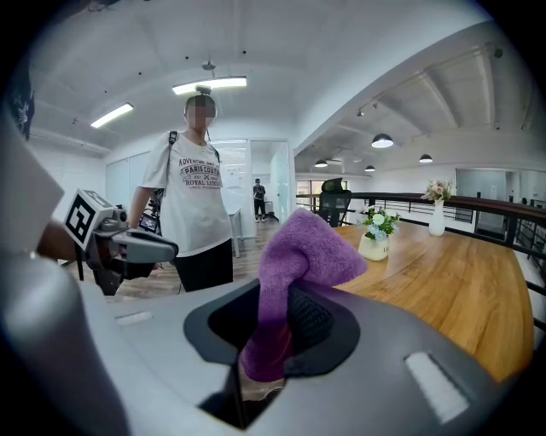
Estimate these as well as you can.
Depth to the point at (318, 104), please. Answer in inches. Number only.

70.5

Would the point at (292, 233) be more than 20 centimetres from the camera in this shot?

No.

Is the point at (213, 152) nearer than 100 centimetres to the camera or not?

Yes.

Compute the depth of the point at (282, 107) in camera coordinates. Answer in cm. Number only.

279.4

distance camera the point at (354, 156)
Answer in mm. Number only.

5247

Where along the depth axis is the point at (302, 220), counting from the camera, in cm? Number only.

10.1

